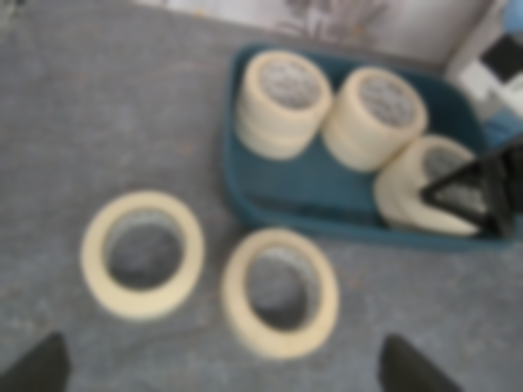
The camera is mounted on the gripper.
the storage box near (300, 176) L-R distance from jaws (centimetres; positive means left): -10.7
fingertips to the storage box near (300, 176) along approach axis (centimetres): 31.5
